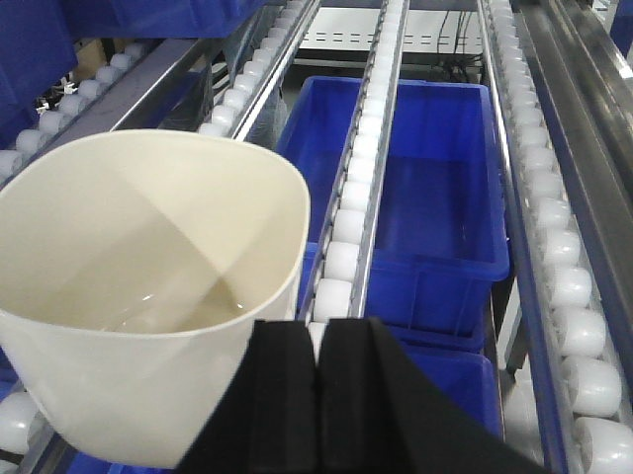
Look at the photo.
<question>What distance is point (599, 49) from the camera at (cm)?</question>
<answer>~58.3 cm</answer>
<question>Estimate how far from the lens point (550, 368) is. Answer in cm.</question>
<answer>~28.5 cm</answer>
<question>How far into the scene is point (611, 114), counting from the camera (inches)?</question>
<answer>~18.8 in</answer>
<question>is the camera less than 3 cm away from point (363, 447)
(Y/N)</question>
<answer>N</answer>
